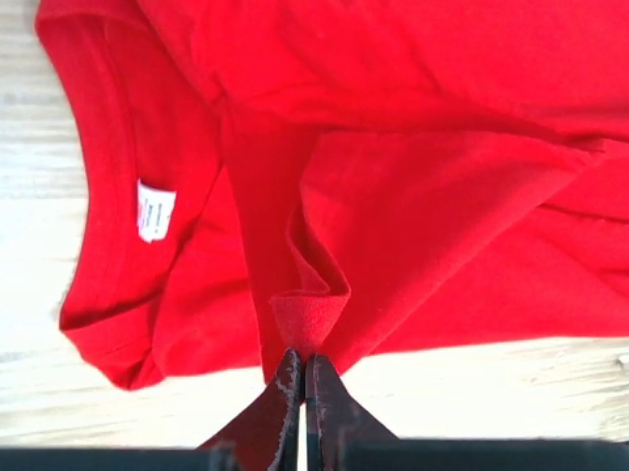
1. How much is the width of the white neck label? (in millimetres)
17 mm
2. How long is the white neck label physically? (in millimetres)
26 mm
